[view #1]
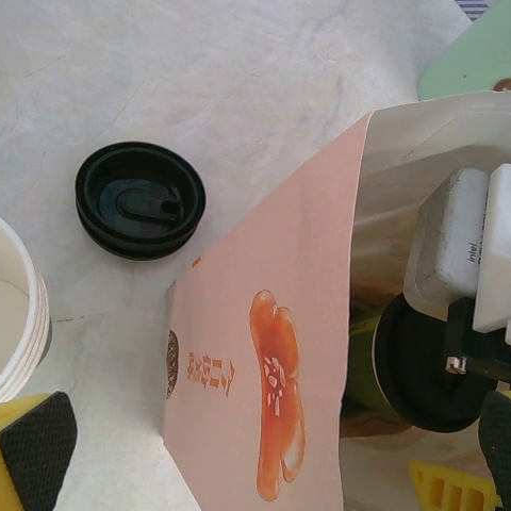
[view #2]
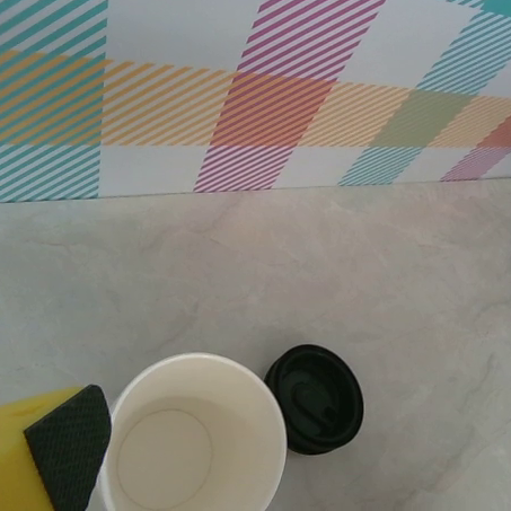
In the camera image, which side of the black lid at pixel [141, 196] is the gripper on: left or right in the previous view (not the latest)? Right.
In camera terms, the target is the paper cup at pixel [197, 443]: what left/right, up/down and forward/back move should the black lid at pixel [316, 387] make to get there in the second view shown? Left 0.08 m, down 0.01 m, back 0.09 m.
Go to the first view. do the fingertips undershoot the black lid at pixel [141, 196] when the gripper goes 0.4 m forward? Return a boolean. False
